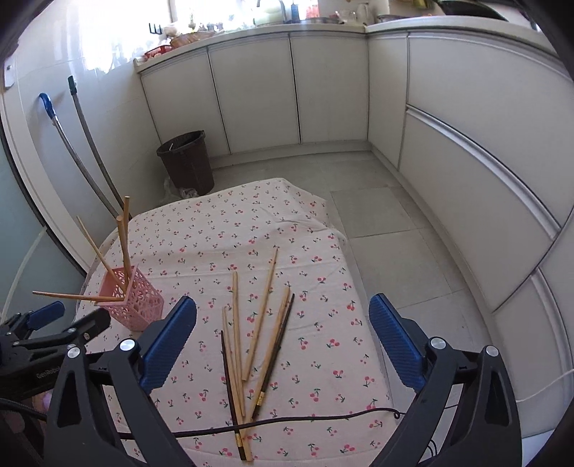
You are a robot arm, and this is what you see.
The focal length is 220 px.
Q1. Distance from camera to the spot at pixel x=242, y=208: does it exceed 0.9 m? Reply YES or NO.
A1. NO

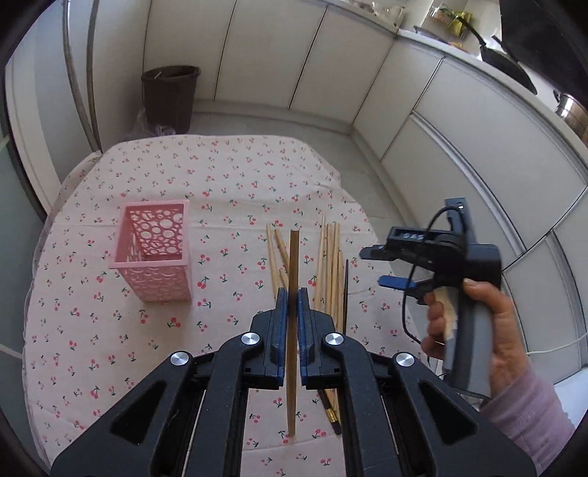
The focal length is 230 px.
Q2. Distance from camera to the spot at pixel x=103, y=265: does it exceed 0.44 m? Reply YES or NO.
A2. NO

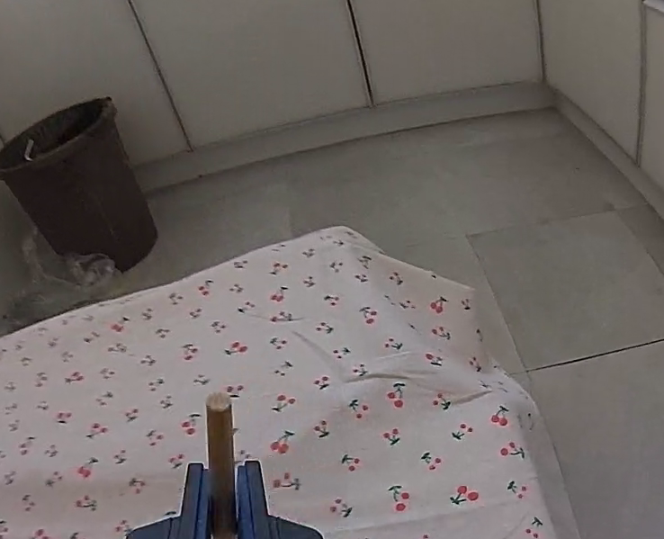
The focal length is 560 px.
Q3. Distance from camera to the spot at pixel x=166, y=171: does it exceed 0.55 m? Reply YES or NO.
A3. YES

